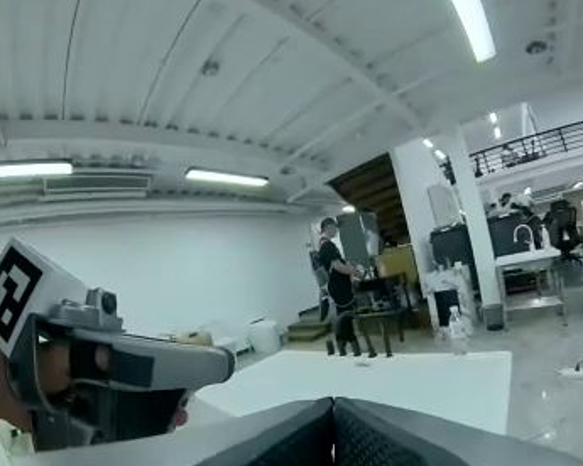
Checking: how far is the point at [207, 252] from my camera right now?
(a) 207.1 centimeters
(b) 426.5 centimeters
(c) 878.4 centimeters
b
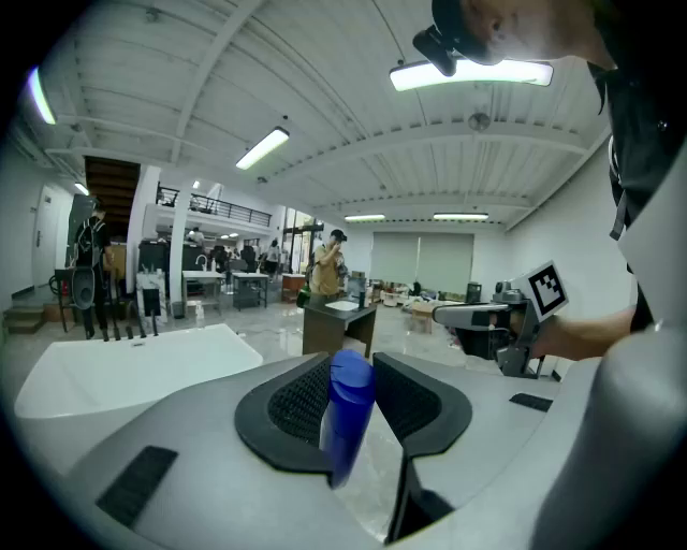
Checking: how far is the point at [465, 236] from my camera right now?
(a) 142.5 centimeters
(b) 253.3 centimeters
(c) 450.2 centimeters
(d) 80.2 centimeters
c
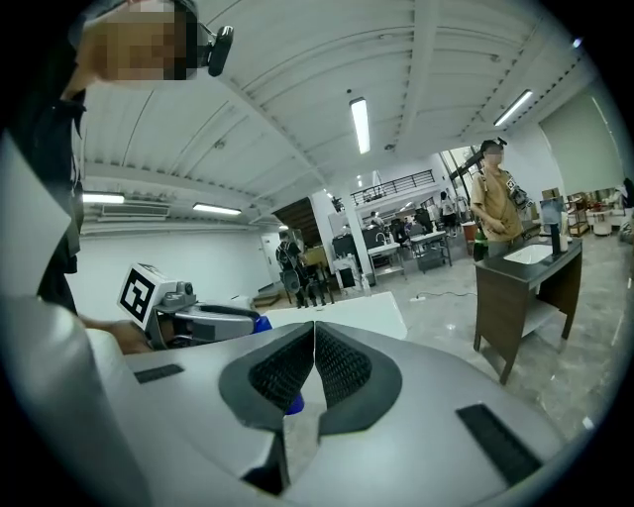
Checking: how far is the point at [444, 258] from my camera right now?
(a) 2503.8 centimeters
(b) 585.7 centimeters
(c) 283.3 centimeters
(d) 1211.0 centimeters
c
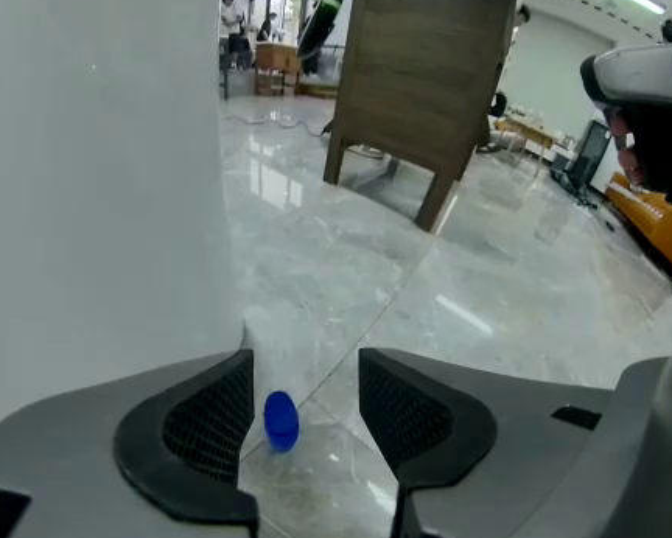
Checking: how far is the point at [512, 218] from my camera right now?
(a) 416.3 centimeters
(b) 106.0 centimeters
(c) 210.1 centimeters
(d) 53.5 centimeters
b
